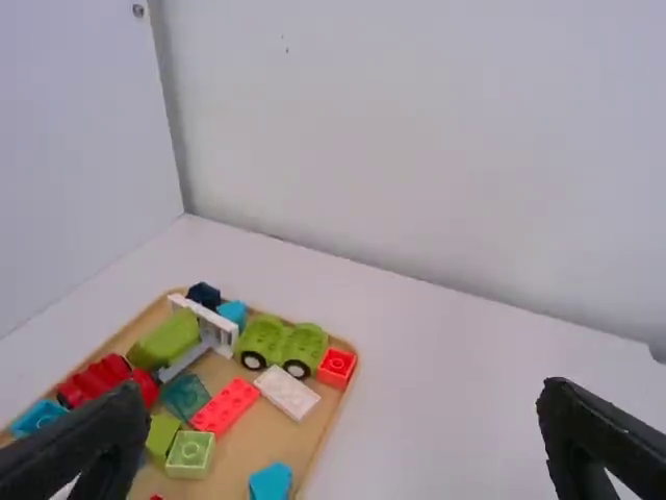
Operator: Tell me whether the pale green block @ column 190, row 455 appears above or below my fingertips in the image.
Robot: below
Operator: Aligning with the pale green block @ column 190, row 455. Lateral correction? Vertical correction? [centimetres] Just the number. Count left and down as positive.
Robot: [12.9, 23.2]
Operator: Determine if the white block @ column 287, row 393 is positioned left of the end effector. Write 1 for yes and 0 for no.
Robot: 1
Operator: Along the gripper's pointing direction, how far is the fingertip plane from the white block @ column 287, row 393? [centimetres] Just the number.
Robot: 23.3
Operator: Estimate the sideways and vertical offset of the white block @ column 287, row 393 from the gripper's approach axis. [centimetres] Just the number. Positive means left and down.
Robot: [5.5, 23.0]
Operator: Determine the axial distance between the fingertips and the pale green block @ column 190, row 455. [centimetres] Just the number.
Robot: 16.2
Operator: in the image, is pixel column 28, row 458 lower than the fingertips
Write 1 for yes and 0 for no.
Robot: 1
